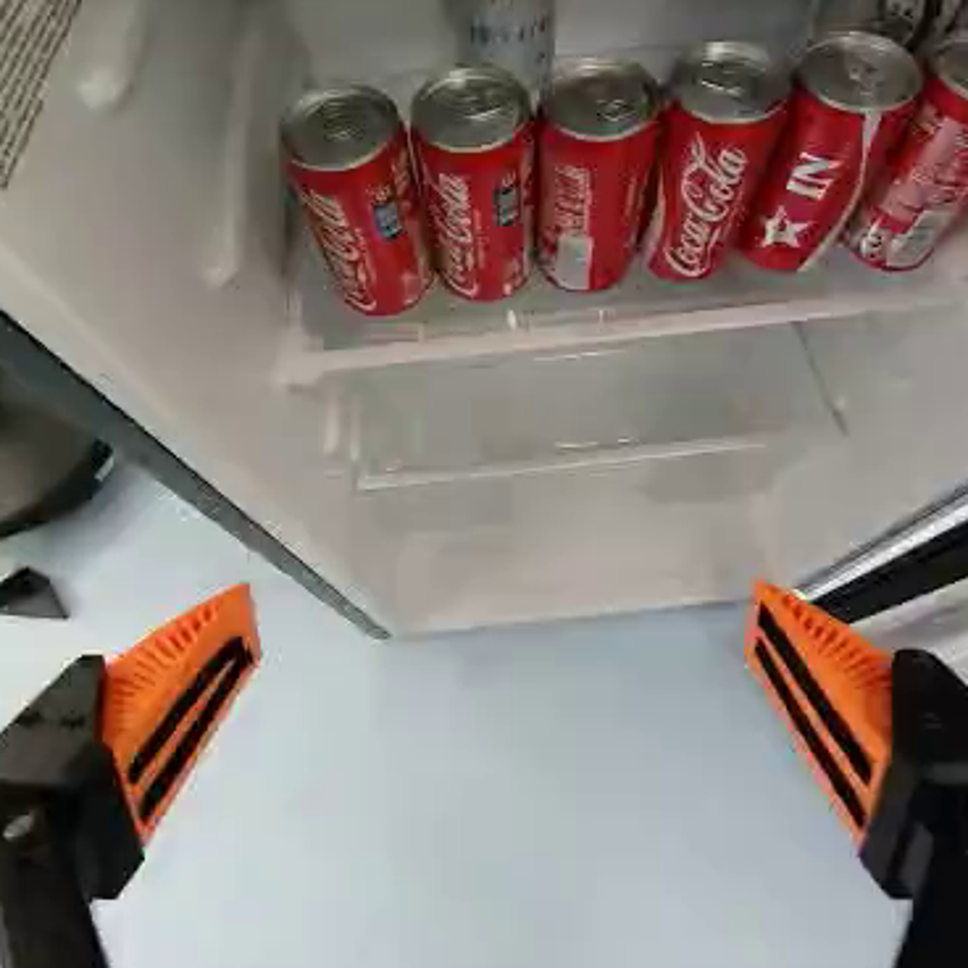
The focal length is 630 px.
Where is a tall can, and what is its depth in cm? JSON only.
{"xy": [724, 114], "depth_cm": 27.1}
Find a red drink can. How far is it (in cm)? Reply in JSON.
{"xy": [595, 101], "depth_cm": 27.7}
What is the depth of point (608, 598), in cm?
66.7
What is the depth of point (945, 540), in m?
0.414
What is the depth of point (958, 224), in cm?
34.3
